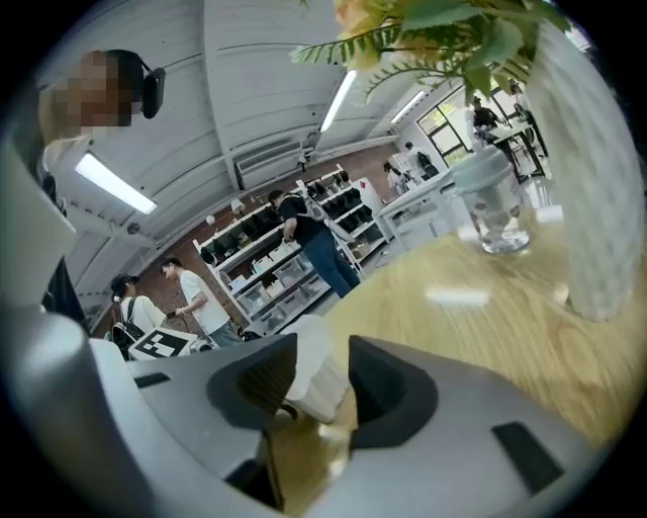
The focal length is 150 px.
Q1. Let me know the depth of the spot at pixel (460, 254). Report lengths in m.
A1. 0.24 m

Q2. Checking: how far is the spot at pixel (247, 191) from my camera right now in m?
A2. 2.74 m

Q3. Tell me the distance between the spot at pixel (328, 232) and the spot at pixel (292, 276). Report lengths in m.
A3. 0.99 m

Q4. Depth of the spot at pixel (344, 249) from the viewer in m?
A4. 2.63 m

